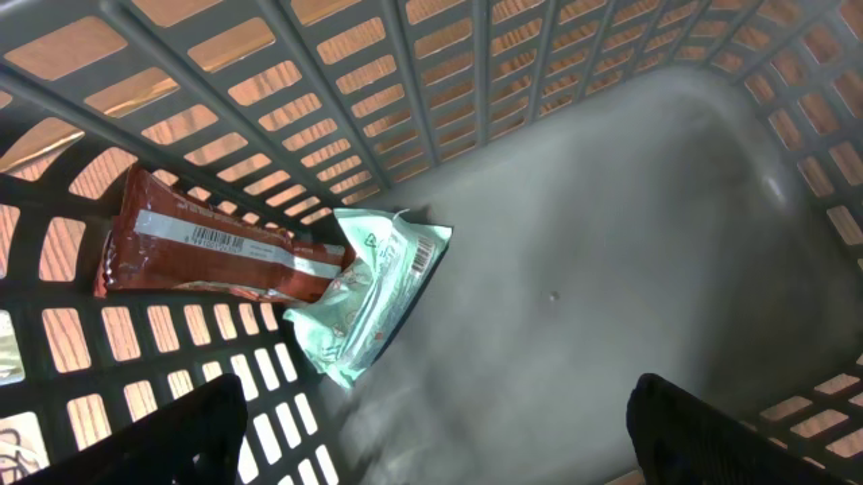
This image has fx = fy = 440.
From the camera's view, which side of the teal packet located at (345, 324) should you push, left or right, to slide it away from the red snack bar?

left

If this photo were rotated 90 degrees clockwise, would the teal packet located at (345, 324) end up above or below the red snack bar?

below

